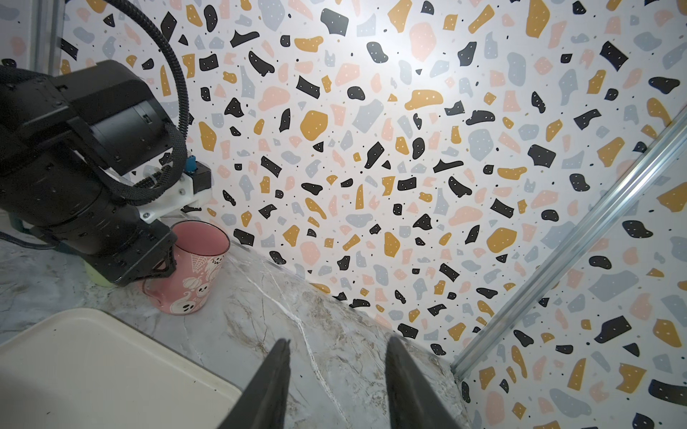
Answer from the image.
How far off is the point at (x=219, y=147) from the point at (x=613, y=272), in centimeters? 86.5 cm
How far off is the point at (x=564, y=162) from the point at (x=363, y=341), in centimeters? 56.4 cm
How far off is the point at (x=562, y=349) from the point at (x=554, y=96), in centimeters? 47.6 cm
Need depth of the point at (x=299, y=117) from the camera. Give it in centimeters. 53.8 cm
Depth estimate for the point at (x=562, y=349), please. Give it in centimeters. 48.5 cm
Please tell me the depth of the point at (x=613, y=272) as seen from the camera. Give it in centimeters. 47.2 cm
